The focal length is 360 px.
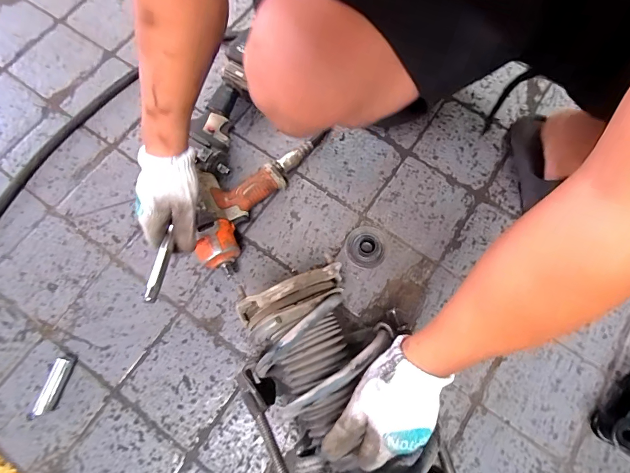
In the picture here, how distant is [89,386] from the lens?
0.577 meters

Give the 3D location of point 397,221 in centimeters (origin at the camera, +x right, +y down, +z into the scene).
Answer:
(14.7, -2.6, 62.9)

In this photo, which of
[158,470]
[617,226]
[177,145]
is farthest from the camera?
[158,470]

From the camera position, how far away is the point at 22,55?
29.51 inches

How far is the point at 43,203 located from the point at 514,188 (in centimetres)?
86.1

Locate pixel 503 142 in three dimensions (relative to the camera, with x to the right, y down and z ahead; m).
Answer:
(0.358, -0.179, 0.667)

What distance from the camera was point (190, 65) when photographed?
407 mm

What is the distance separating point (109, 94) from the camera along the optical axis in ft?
2.360

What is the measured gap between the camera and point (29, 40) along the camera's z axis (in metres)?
0.759

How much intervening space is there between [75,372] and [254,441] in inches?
12.19

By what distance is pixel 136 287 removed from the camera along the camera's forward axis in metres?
0.620

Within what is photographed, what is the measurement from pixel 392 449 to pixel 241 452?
0.287 metres

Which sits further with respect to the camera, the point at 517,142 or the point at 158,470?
the point at 517,142

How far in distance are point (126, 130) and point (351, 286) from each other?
1.717 feet

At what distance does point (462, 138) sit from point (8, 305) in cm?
85.5

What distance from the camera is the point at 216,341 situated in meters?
0.584

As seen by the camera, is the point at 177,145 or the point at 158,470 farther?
the point at 158,470

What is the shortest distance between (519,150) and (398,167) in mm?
226

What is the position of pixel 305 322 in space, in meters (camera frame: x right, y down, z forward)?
(-0.011, 0.102, 0.421)

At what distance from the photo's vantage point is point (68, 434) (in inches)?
21.98

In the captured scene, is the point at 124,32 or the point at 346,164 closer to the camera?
the point at 346,164

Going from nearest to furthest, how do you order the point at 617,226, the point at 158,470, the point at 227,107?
the point at 617,226
the point at 158,470
the point at 227,107

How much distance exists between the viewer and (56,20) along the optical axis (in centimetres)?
76.6
